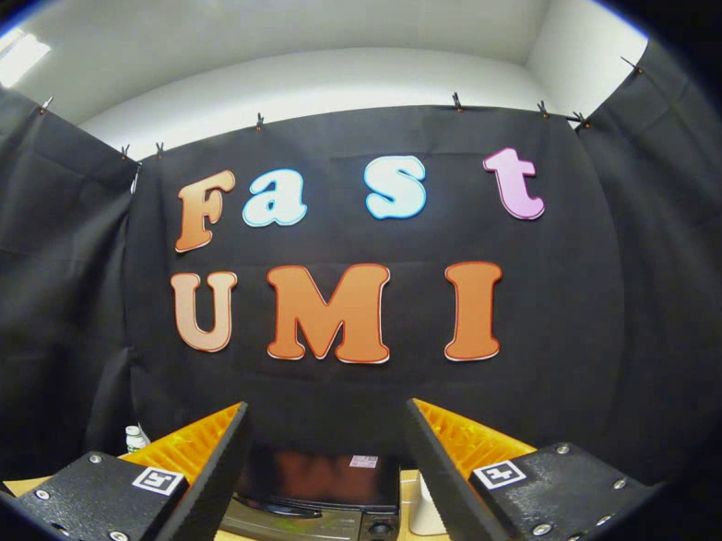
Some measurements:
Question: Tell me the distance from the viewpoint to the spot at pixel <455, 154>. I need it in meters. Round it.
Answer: around 0.84 meters

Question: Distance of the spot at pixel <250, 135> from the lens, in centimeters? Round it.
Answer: around 97 centimeters

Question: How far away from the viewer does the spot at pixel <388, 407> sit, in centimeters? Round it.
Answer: around 70 centimeters

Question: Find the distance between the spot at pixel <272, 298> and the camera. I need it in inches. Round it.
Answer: around 32 inches

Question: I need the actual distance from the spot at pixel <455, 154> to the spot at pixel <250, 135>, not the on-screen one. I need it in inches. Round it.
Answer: around 29 inches

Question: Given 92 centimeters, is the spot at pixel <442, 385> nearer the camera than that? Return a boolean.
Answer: true

